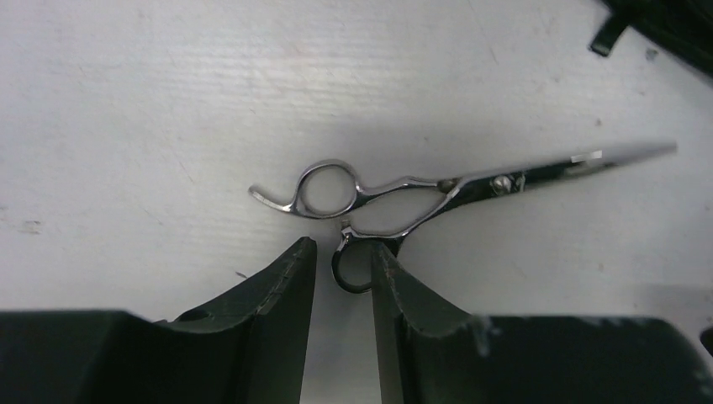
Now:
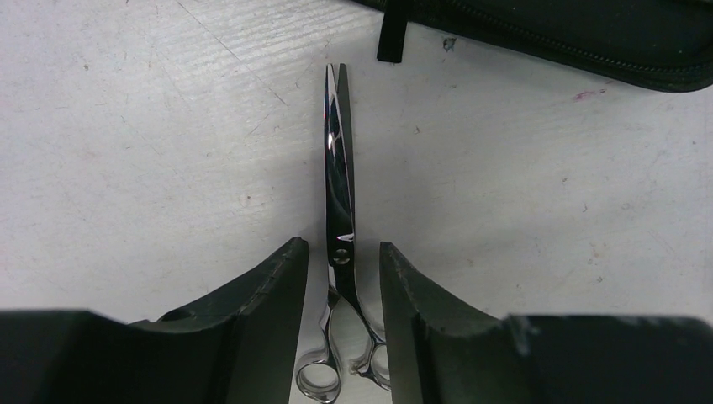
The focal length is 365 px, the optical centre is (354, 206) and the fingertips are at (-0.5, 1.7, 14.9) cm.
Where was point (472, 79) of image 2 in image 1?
[659, 91]
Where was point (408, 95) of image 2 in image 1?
[602, 89]
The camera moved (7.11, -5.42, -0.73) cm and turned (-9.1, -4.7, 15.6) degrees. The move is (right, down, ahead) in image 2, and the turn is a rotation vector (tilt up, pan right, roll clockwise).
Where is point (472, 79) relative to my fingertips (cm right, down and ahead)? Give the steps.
Same point in image 1: (659, 91)
Lens distortion: small
With the camera's turn undone = (659, 91) rotated by (9.1, 4.7, -15.6) degrees = (686, -87)
Parallax in x = 686 − 472 = 214 px
Pixels from centre = 686 − 354 = 332 px
Depth = (focal length × move right − pixels from centre × move ahead) ÷ parallax = (365 × 7.11 − 332 × (-0.73)) ÷ 214 = (2595.15 − (-242.36)) ÷ 214 = 2837.51 ÷ 214 = 13.3 cm
Right of the camera = (x − centre x) × depth ÷ focal length = (472 − 354) × 13.3 ÷ 365 = 4.3 cm
Down from the camera = (y − centre y) × depth ÷ focal length = (79 − 206) × 13.3 ÷ 365 = -4.6 cm
Offset = (right, down, depth) − fingertips = (4.3, -4.6, 13.3) − (-0.5, 1.7, 14.9) = (4.8, -6.3, -1.6) cm
Between the fingers? no
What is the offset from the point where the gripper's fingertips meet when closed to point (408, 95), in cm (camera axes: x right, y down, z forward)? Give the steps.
Same point in image 1: (602, 89)
Lens distortion: small
With the camera's turn undone = (602, 89) rotated by (9.1, 4.7, -15.6) degrees = (616, -67)
Parallax in x = 616 − 408 = 208 px
Pixels from centre = 616 − 354 = 262 px
Depth = (focal length × move right − pixels from centre × move ahead) ÷ parallax = (365 × 7.11 − 262 × (-0.73)) ÷ 208 = (2595.15 − (-191.26)) ÷ 208 = 2786.41 ÷ 208 = 13.4 cm
Right of the camera = (x − centre x) × depth ÷ focal length = (408 − 354) × 13.4 ÷ 365 = 2.0 cm
Down from the camera = (y − centre y) × depth ÷ focal length = (95 − 206) × 13.4 ÷ 365 = -4.1 cm
Offset = (right, down, depth) − fingertips = (2.0, -4.1, 13.4) − (-0.5, 1.7, 14.9) = (2.5, -5.8, -1.5) cm
Between the fingers? no
